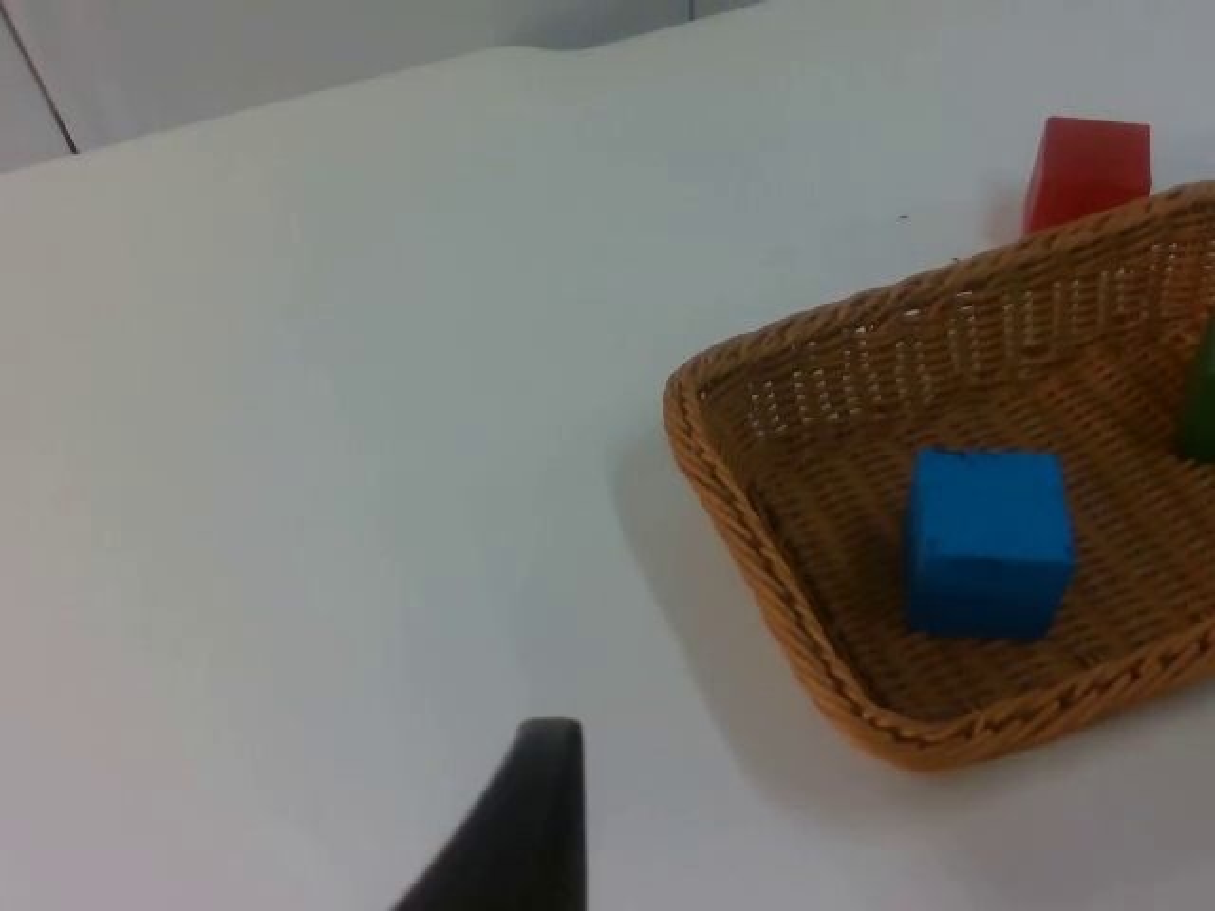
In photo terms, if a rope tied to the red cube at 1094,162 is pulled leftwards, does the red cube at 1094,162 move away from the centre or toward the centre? toward the centre
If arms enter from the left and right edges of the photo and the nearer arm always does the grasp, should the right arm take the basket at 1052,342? yes
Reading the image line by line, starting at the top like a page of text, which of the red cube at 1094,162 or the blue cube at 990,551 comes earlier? the red cube
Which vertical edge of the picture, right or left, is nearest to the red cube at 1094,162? right
